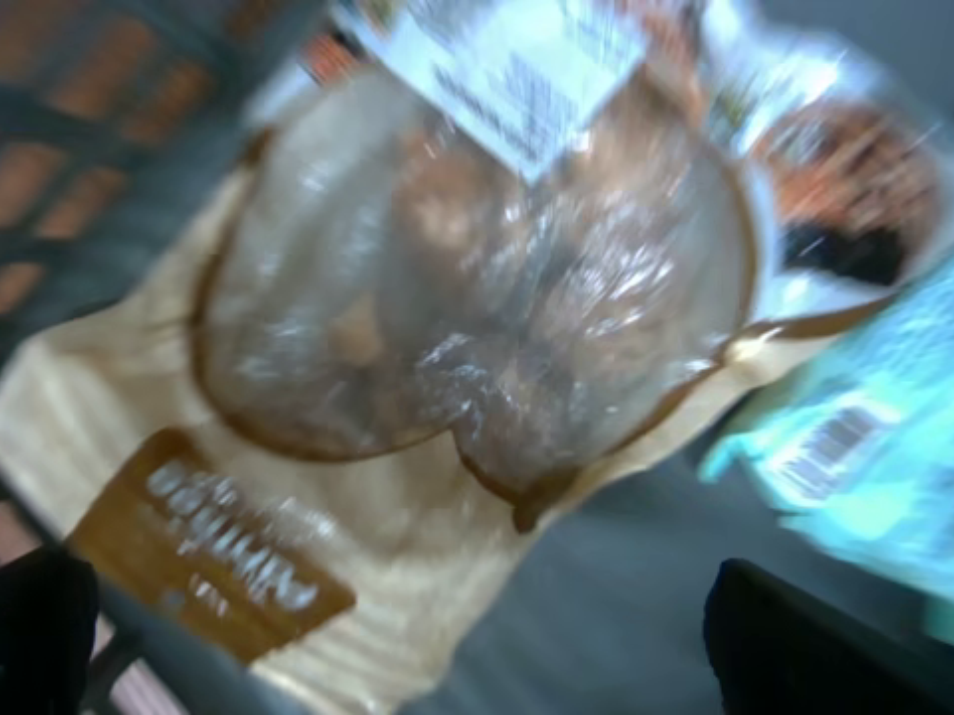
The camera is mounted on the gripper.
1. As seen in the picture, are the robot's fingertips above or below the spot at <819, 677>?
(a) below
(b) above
(b) above
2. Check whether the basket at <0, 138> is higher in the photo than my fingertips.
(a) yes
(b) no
(a) yes
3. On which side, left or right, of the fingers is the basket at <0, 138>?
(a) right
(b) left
(b) left
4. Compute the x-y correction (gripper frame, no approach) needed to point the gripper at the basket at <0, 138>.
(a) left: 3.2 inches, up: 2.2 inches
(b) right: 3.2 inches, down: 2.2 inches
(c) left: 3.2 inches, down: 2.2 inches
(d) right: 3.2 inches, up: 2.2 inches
(a) left: 3.2 inches, up: 2.2 inches
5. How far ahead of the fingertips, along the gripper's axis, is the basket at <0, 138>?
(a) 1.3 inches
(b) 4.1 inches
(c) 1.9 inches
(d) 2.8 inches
(d) 2.8 inches
